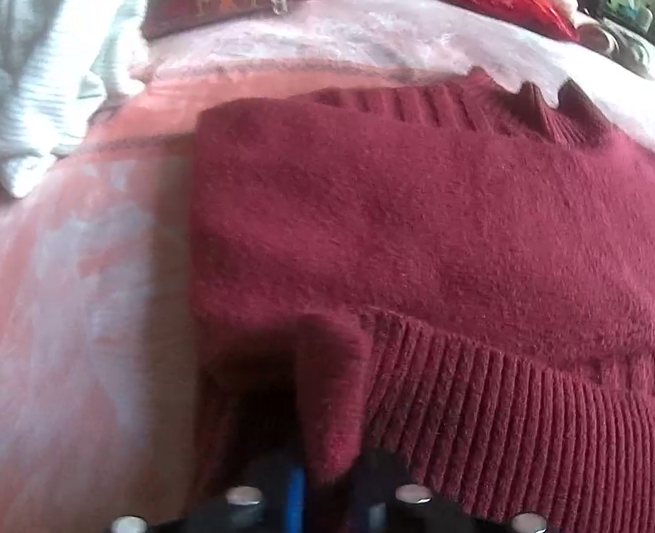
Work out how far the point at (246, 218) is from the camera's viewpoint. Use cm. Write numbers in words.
sixteen centimetres

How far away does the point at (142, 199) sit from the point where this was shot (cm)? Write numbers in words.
twenty centimetres

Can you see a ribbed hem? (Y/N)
Y

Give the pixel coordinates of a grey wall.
not in this picture

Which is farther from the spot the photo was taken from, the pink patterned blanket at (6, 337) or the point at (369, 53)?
the point at (369, 53)

